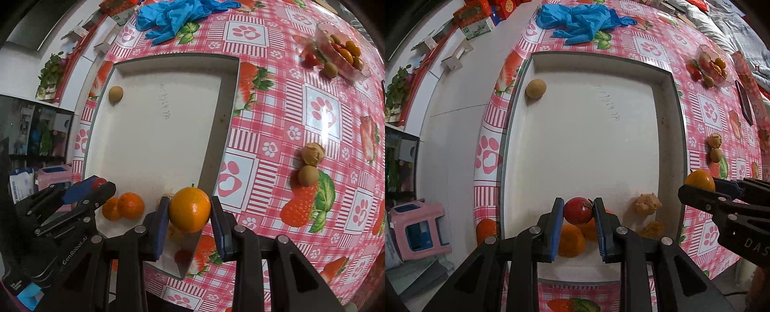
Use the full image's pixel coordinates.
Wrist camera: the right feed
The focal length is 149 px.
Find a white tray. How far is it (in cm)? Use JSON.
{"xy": [584, 143], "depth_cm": 17.9}
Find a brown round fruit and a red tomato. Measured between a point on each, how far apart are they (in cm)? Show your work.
Brown round fruit: pixel (535, 88), depth ≈ 16.3 cm
Red tomato: pixel (577, 210), depth ≈ 11.0 cm
Difference across the image ≈ 14.1 cm
Depth difference = 16.3 - 11.0 = 5.3 cm
Total distance = √(difference across the image² + depth difference²) = √(14.1² + 5.3²) = 15.1 cm
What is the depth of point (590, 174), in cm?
17.5
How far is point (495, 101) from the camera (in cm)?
15.5
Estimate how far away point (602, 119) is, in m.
0.183
